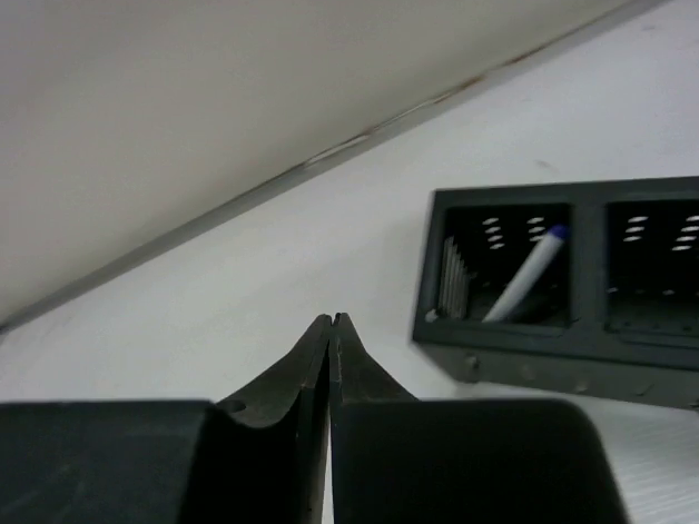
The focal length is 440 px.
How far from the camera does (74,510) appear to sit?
0.029 m

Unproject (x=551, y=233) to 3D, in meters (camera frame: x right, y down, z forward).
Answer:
(0.124, -0.018, 0.269)

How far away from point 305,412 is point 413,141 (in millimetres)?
459

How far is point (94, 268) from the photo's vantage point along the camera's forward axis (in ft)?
2.017

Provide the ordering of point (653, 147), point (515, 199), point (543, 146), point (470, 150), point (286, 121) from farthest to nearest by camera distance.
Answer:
1. point (286, 121)
2. point (470, 150)
3. point (543, 146)
4. point (653, 147)
5. point (515, 199)

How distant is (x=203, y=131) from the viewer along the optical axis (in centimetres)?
47.4

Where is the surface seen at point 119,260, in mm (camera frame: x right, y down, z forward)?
(-323, -2, 614)

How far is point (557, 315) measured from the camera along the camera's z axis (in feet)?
1.078

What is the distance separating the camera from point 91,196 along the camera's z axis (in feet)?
1.667

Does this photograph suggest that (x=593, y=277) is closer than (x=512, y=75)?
Yes

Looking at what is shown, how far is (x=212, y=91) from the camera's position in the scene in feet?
1.430

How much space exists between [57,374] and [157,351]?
0.568ft

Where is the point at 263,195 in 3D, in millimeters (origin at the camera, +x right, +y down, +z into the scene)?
(-109, -85, 559)

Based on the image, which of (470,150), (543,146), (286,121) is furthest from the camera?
(286,121)

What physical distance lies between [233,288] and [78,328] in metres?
0.259

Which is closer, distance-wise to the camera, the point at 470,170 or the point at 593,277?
the point at 593,277

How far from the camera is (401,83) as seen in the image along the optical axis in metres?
0.490

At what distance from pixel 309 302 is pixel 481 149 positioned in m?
0.236

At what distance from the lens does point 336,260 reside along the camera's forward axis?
0.465 m

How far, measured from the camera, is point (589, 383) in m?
0.268

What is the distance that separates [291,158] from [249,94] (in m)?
0.108

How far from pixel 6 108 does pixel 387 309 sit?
39.5 cm

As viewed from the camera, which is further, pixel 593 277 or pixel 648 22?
pixel 648 22
